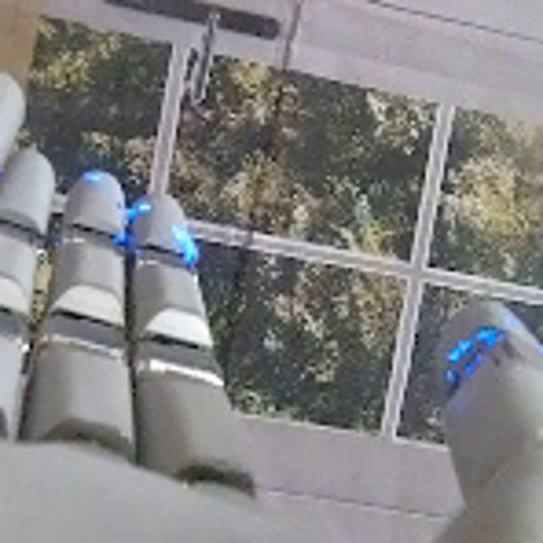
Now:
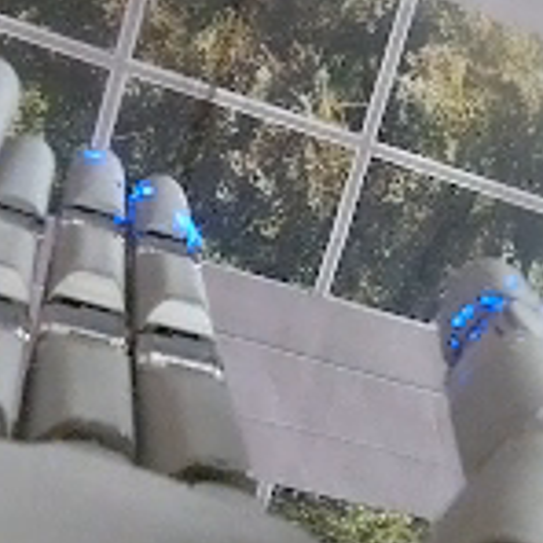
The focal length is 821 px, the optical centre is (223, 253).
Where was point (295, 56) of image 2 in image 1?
[331, 191]
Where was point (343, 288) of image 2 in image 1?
[410, 427]
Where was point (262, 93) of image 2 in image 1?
[301, 233]
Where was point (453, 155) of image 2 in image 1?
[512, 271]
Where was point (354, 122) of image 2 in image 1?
[401, 250]
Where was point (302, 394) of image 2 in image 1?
out of view
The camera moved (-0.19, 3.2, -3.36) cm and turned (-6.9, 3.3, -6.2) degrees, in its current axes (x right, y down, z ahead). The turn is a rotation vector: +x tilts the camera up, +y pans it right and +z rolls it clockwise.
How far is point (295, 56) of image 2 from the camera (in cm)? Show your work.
In image 1: (331, 191)
Lens distortion: small, but non-square pixels can throw off triangulation
Depth: about 61.6 cm
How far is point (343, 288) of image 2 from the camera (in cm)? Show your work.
In image 1: (410, 427)
Lens distortion: small, but non-square pixels can throw off triangulation
Depth: about 65.5 cm
